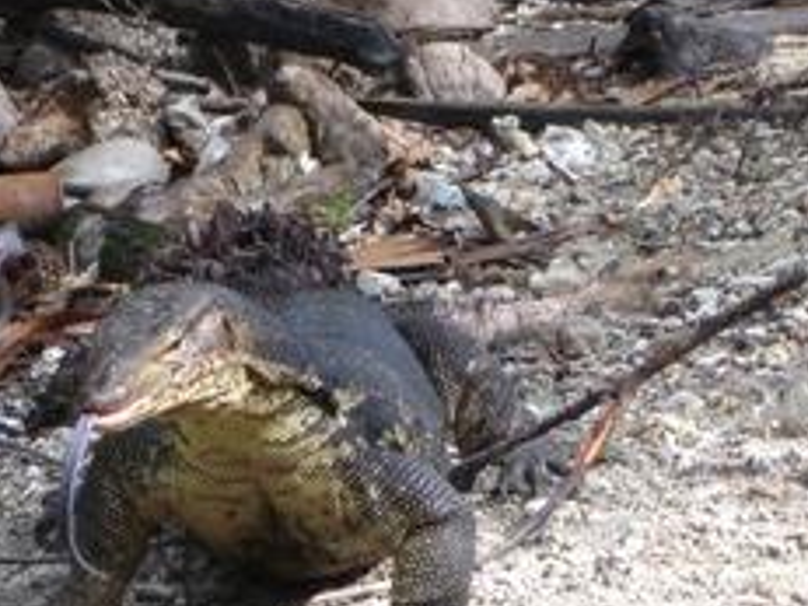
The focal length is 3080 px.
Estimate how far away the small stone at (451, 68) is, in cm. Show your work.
Edges: (408, 75), (502, 75)
True span ~ 22.5 cm
Apparent span = 502 - 408 = 94 px
Depth = focal length * true span / apparent span = 3080 * 22.5 / 94 = 737.2 cm
